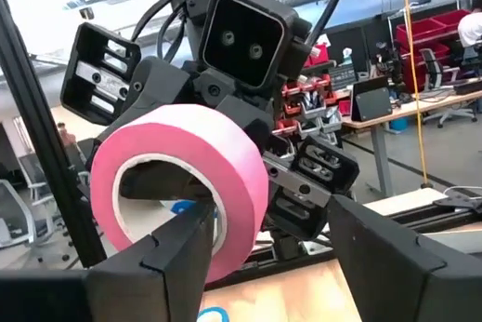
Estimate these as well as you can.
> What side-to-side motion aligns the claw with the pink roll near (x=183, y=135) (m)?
0.028 m left
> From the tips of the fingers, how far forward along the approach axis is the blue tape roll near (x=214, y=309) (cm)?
26.7 cm
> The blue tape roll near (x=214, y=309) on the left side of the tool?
Yes
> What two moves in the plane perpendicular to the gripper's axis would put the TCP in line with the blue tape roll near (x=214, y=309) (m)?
0.055 m left; 0.343 m down
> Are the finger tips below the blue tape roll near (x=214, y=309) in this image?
No
